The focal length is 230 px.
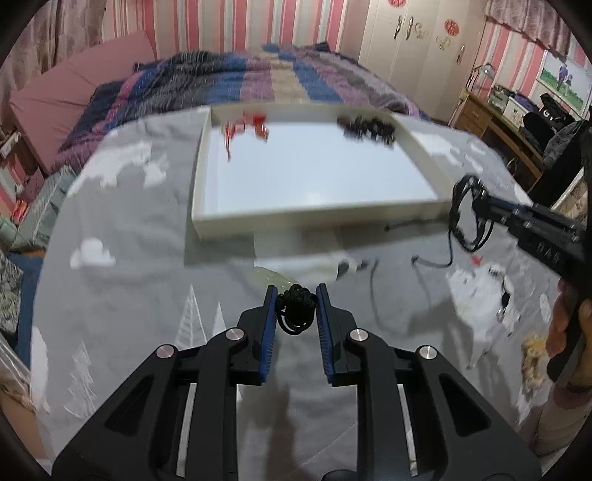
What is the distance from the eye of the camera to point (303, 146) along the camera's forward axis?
1.025ft

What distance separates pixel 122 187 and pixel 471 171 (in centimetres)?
62.0

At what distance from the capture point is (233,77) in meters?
1.07

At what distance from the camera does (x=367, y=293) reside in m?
0.20

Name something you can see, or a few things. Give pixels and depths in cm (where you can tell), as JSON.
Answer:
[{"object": "black knotted cord", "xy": [296, 304]}, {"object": "pale jade pendant", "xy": [272, 276], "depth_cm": 18.9}]

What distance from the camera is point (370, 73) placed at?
1.40 meters

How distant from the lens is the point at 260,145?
0.30 m

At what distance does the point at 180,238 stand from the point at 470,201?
42.7cm

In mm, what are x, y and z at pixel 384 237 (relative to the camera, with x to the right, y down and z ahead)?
(96, 1, 236)

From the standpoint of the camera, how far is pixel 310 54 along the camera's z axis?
164.4cm

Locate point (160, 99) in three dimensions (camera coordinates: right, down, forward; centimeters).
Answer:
(-69.9, -70.7, 87.8)

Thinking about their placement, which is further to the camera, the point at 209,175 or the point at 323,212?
the point at 209,175

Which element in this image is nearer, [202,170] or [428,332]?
[428,332]

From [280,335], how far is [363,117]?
38.8 cm

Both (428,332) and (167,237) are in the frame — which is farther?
(167,237)

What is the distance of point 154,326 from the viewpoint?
15.6 centimetres

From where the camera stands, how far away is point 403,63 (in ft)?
5.60

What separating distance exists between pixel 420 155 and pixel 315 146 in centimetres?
17.3
